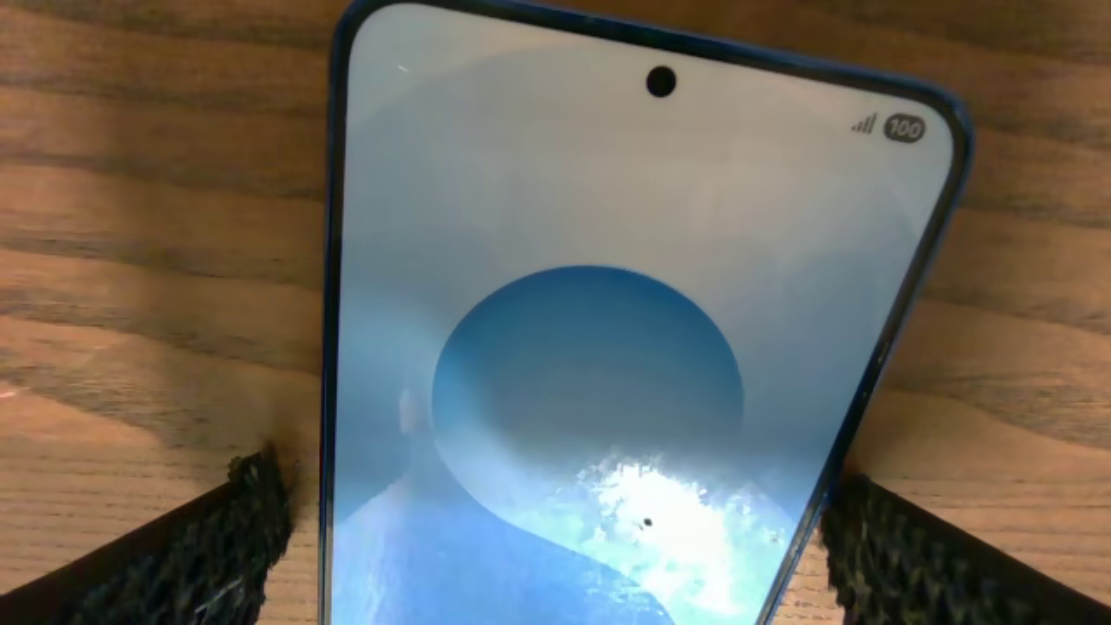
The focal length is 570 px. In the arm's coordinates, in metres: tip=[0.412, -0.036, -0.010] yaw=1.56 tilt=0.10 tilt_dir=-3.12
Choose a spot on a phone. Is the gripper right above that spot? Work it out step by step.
Phone: pixel (606, 330)
Where the gripper would land: (554, 512)
Gap right in the image ≈ 0.008 m
Gap up in the image ≈ 0.034 m
Image right, in the arm's axes = (cos(yaw), sin(yaw)) = (cos(1.56), sin(1.56)) = (0.011, 1.000)
Image up, in the arm's axes = (-sin(yaw), cos(yaw)) = (-1.000, 0.011)
Move = gap right × image right + gap up × image up = 0.008 × (0.011, 1.000) + 0.034 × (-1.000, 0.011) = (-0.034, 0.008) m
Goal = tip + move = (0.412, -0.036) + (-0.034, 0.008) = (0.378, -0.028) m
Distance to move = √((-0.034)² + 0.008²) = 0.035 m
Lined up (within 0.02 m)? 0.035 ≥ 0.02, so no
